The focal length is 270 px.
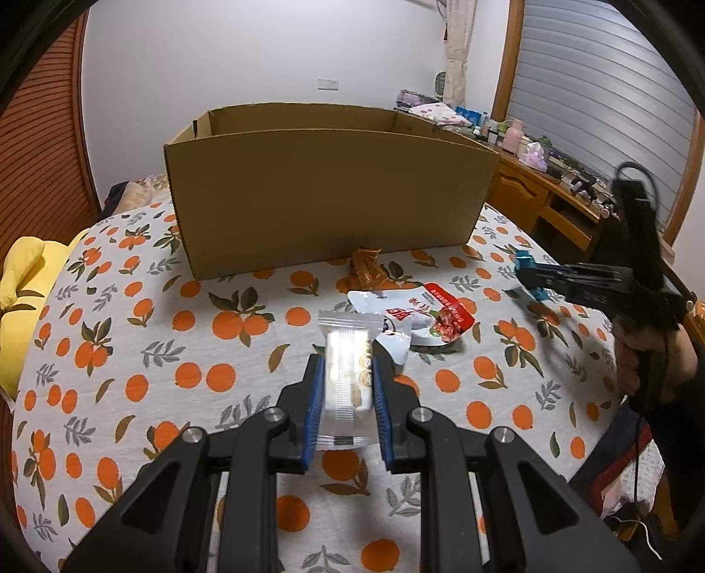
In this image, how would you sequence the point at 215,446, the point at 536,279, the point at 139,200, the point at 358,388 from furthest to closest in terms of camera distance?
1. the point at 139,200
2. the point at 536,279
3. the point at 358,388
4. the point at 215,446

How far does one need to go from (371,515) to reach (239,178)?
224 mm

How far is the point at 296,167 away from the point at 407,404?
0.166m

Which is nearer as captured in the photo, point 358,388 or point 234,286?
point 358,388

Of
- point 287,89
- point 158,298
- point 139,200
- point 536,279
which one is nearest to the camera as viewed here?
point 158,298

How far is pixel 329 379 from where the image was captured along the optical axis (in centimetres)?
11.5

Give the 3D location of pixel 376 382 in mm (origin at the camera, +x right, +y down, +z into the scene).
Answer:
(11, 36, 104)

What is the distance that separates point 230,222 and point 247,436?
6.50 inches

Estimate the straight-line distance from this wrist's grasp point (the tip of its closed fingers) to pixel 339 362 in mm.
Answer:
12

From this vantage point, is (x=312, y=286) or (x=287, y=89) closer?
(x=312, y=286)

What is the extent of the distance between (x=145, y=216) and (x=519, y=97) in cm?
218.5

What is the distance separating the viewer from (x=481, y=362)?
0.618 ft

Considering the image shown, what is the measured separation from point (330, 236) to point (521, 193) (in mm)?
1367

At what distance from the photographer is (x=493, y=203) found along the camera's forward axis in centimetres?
133.4

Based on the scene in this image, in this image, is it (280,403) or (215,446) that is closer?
(215,446)

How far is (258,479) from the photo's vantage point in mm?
53

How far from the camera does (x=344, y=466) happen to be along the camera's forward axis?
127mm

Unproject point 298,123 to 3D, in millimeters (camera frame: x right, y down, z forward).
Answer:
(-76, -252, 342)

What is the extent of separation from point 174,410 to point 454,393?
7.26 inches

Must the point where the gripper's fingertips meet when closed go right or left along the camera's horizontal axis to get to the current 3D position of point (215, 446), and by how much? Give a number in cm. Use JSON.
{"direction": "left", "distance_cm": 4.2}

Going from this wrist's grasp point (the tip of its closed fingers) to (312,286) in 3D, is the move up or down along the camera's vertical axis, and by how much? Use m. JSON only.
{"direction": "up", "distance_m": 0.040}

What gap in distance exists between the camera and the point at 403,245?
274mm

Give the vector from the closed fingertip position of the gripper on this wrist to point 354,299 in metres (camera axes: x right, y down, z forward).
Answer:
(0.004, -0.030, 0.066)

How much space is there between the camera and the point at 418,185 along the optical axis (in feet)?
0.735

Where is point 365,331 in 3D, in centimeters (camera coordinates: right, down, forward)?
(0.8, 1.9, 13.0)

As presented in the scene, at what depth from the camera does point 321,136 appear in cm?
16.4

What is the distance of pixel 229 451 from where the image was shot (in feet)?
0.217
